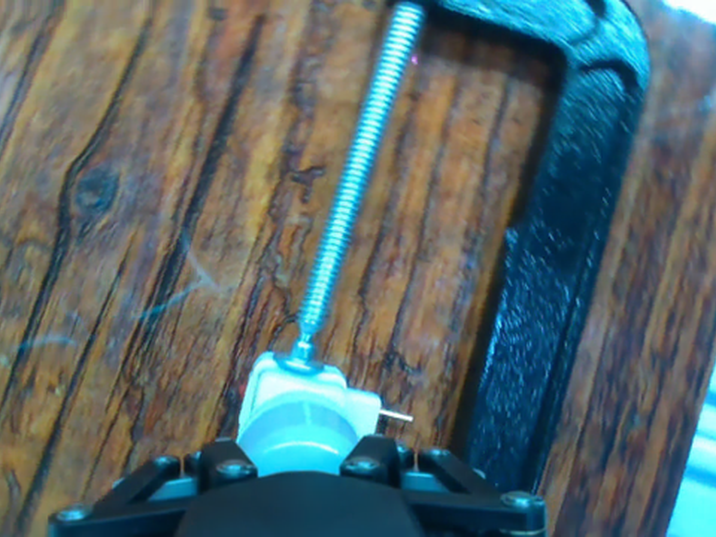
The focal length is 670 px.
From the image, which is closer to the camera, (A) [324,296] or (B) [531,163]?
(A) [324,296]

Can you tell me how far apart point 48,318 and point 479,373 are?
21.0cm

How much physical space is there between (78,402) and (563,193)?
0.255 m

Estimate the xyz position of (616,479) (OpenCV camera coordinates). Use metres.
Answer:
(0.130, 0.106, 0.351)

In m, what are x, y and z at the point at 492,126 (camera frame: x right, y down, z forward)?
(0.066, -0.070, 0.338)

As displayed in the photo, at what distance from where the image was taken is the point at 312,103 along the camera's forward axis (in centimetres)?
32.8

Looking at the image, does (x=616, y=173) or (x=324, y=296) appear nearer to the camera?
(x=324, y=296)

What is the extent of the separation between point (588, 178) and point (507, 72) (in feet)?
0.213

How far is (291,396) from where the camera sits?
0.246m

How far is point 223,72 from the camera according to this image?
0.323 m

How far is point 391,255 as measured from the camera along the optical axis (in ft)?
1.099

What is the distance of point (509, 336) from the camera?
0.329 metres

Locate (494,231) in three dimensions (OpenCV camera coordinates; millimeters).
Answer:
(68, -18, 340)

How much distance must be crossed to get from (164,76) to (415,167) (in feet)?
0.425

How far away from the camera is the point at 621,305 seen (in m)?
0.348

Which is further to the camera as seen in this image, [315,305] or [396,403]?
[396,403]

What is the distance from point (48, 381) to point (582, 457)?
0.875 ft

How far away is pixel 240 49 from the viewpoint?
0.323 metres

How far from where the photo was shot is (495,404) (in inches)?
12.96

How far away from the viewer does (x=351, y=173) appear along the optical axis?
0.311 m

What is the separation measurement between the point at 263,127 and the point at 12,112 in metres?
0.120
